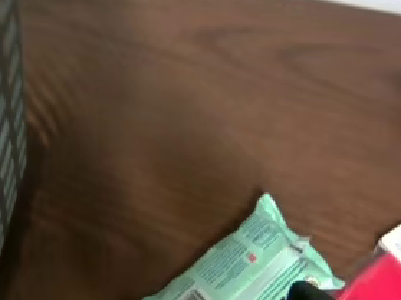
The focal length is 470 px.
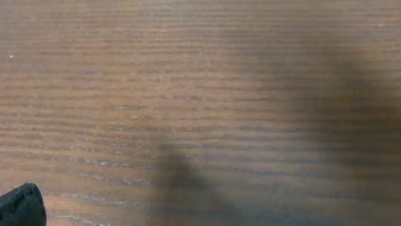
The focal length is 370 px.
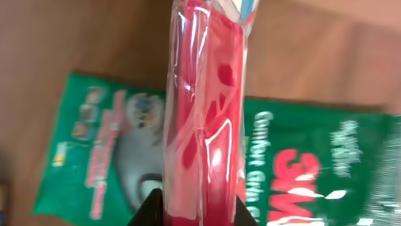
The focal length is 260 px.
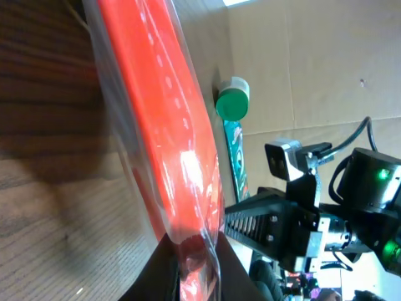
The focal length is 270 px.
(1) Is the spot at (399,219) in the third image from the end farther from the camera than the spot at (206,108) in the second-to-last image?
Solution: yep
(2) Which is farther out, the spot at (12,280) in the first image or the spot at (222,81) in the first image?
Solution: the spot at (222,81) in the first image
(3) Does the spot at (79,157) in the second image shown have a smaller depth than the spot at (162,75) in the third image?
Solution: yep
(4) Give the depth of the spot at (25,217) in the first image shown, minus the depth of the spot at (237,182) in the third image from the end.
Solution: 20.9 centimetres
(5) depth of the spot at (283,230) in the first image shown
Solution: 39.2 centimetres
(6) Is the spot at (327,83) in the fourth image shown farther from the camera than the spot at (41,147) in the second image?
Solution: yep
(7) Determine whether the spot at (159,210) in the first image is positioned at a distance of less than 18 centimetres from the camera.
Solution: nope
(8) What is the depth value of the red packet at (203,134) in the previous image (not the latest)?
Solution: 6.7 centimetres
